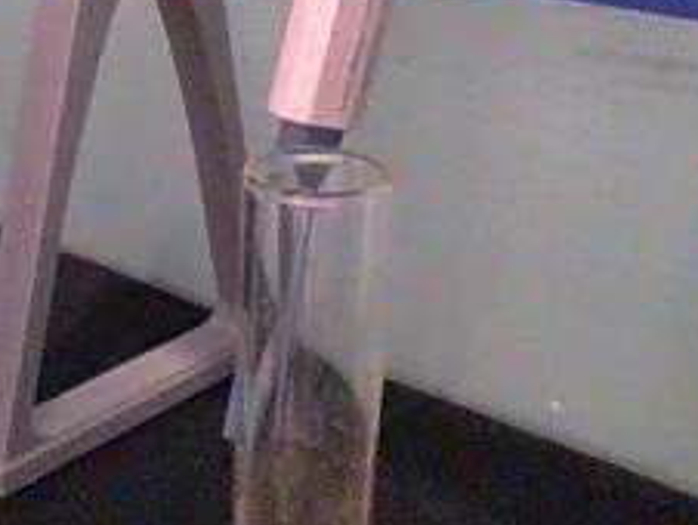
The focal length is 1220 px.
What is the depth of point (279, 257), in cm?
12.3
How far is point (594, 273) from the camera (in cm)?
47.4
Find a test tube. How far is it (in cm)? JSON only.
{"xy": [316, 205], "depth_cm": 12.0}
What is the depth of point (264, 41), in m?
0.550
